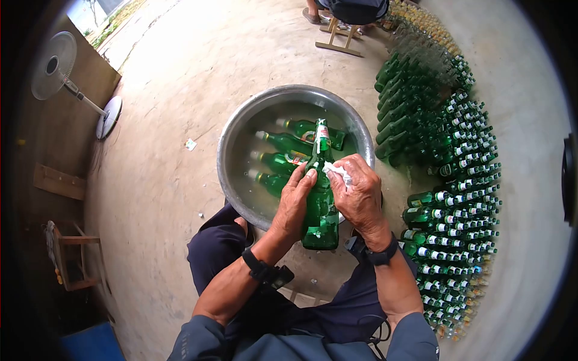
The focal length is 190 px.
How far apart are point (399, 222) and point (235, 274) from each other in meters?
0.808

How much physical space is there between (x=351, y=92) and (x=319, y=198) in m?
0.842

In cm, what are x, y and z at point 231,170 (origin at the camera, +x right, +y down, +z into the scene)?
(-19.1, -3.1, 53.2)

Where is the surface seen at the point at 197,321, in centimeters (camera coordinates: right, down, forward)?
(-16.8, 24.2, 21.4)

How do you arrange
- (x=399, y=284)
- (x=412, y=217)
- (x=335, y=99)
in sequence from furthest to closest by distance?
(x=412, y=217) > (x=335, y=99) > (x=399, y=284)

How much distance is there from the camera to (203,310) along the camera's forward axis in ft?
0.783

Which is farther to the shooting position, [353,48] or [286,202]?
[353,48]

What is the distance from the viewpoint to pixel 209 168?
824 mm

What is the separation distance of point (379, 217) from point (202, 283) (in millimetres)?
359

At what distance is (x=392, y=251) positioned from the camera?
0.264 metres

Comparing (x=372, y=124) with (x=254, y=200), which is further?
(x=372, y=124)

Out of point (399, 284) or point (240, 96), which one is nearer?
point (399, 284)

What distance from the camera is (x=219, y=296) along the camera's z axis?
0.256 meters

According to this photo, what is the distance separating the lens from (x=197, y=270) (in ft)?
0.988

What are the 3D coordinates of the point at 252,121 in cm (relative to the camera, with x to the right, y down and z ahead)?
(-14.4, -20.1, 59.0)

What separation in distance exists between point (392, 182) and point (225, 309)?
87.9cm

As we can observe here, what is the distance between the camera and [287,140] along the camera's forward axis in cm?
59.2

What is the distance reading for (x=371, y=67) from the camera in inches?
37.67

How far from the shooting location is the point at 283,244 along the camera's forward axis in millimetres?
306

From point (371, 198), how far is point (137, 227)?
1.127 m

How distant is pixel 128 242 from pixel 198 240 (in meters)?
0.930

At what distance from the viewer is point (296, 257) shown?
29.96 inches

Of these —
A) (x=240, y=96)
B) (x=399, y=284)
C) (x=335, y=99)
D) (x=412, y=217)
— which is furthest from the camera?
(x=240, y=96)
